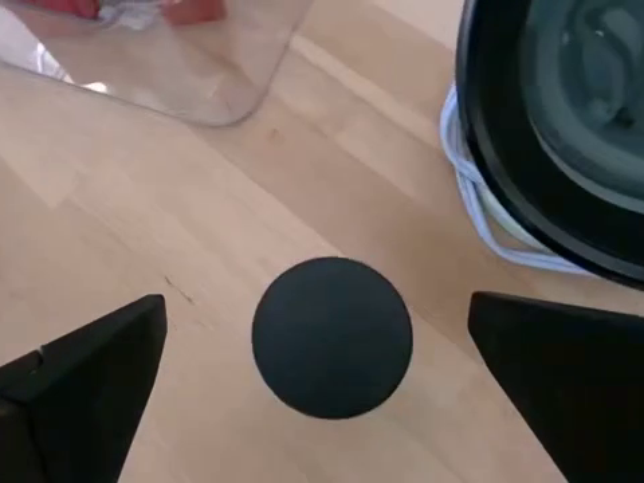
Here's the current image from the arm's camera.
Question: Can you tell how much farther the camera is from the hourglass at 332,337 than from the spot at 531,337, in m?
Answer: About 0.04 m

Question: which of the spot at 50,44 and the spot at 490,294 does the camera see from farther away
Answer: The spot at 50,44

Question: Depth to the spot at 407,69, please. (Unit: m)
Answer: About 0.27 m

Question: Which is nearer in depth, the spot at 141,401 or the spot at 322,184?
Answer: The spot at 141,401

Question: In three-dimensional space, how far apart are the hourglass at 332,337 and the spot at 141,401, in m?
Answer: About 0.05 m

